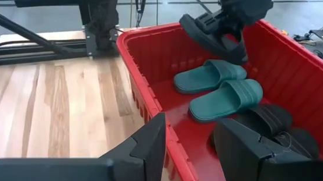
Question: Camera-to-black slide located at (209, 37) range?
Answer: roughly 0.408 m

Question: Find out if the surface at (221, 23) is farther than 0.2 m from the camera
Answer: yes

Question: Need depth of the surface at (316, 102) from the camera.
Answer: roughly 0.456 m

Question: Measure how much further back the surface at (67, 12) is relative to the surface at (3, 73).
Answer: roughly 1.991 m

